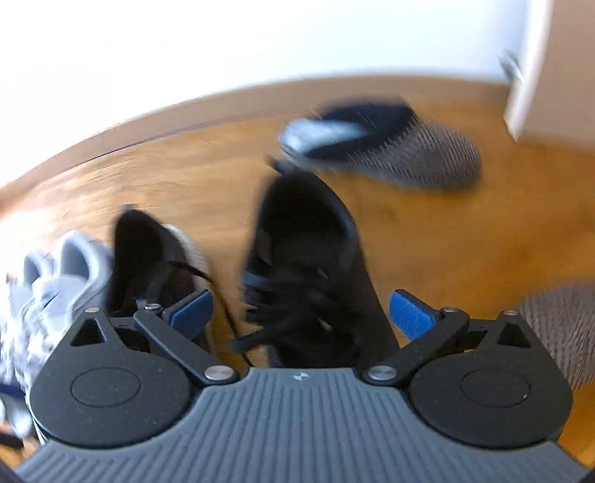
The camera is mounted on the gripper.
(1) Roughly how far is the point at (x=269, y=74) from the point at (x=179, y=135) in the actual scene?
Solution: 16.5 cm
(2) Roughly how far is the point at (x=260, y=131) from the point at (x=414, y=226) in the actual scene?
Solution: 22.3 cm
(3) Roughly how far is the point at (x=447, y=184) from the point at (x=238, y=94) in the actual scene?
Solution: 28.0 cm
(4) Which object lies further away from the lens, the point at (x=269, y=74) or the point at (x=414, y=226)?
Solution: the point at (x=269, y=74)
(5) Is it the point at (x=260, y=131) or the point at (x=447, y=184) that's closer to the camera?
Solution: the point at (x=447, y=184)
